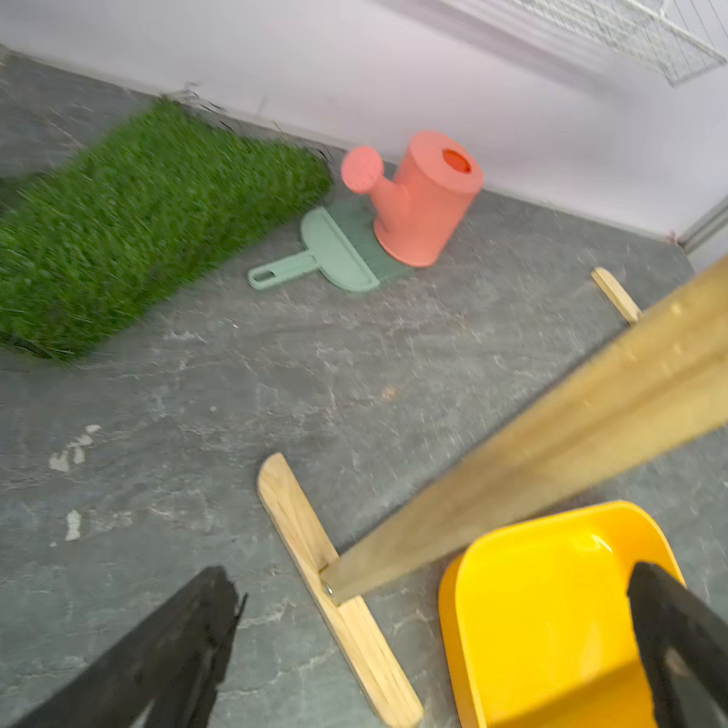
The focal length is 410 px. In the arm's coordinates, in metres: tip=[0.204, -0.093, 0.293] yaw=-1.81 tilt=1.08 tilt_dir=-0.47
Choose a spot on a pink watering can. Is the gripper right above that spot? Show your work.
Pink watering can: pixel (420, 203)
Spot straight below the gripper: (277, 620)
Offset right in the picture ≈ 0.075 m
Offset up in the picture ≈ 0.377 m
Picture right, in the arm's axes = (cos(yaw), sin(yaw)) = (cos(-1.81), sin(-1.81)) = (-0.237, -0.972)
Picture up, in the arm's axes = (-sin(yaw), cos(yaw)) = (0.972, -0.237)
Move = offset right × picture right + offset up × picture up = 0.075 × (-0.237, -0.972) + 0.377 × (0.972, -0.237) = (0.349, -0.162) m
New position = tip + move = (0.204, -0.093) + (0.349, -0.162) = (0.553, -0.255) m
Distance to move = √(0.349² + (-0.162)²) = 0.385 m
Lined up (within 0.02 m)? 0.385 ≥ 0.02, so no
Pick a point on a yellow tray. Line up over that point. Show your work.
Yellow tray: pixel (533, 595)
Spot straight below the gripper: (277, 620)
Offset right in the picture ≈ 0.235 m
Offset up in the picture ≈ 0.021 m
Picture right, in the arm's axes = (cos(yaw), sin(yaw)) = (cos(-1.81), sin(-1.81)) = (-0.237, -0.972)
Picture up, in the arm's axes = (-sin(yaw), cos(yaw)) = (0.972, -0.237)
Move = offset right × picture right + offset up × picture up = 0.235 × (-0.237, -0.972) + 0.021 × (0.972, -0.237) = (-0.035, -0.233) m
New position = tip + move = (0.204, -0.093) + (-0.035, -0.233) = (0.169, -0.326) m
Distance to move = √((-0.035)² + (-0.233)²) = 0.236 m
Lined up to begin with (within 0.02 m)? 0.236 ≥ 0.02, so no
